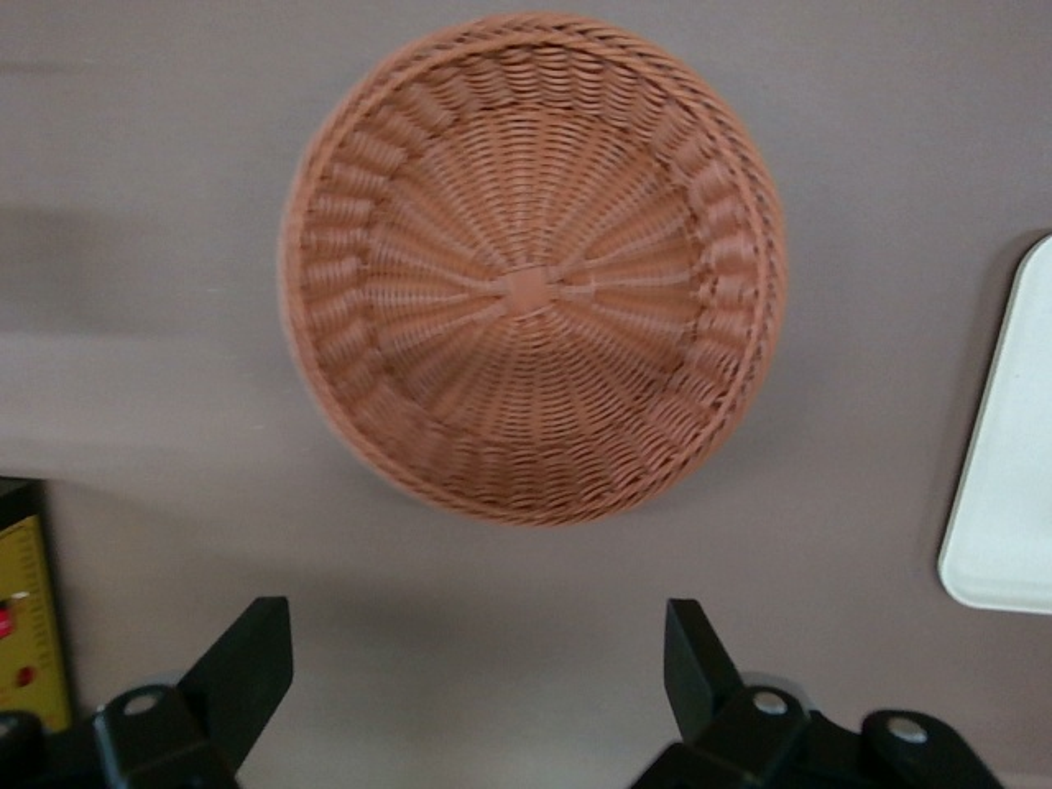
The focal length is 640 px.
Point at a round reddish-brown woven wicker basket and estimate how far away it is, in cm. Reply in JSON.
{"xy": [535, 253], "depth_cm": 40.8}
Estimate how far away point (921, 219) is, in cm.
39.8
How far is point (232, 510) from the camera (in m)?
0.473
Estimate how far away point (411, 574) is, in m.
0.480
